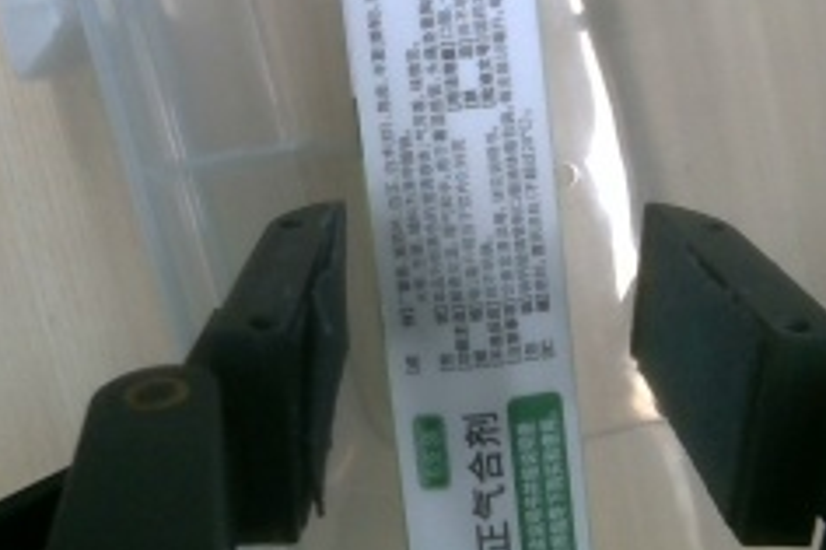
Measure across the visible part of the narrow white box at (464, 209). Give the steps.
Actual size ≈ 2.7 cm
Opposite edges: (371, 219), (559, 199)
Size in the image = √((559 - 371)² + (219 - 199)²) = 189 px
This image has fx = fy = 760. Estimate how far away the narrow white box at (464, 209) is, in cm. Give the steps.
Depth = focal length × actual size / size in the image = 760 × 2.7 / 189 = 10.9 cm
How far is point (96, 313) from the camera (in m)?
0.209
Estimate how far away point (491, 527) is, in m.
0.114
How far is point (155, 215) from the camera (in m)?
0.207
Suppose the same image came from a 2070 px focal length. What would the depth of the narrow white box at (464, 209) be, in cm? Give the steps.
Depth = focal length × actual size / size in the image = 2070 × 2.7 / 189 = 29.6 cm
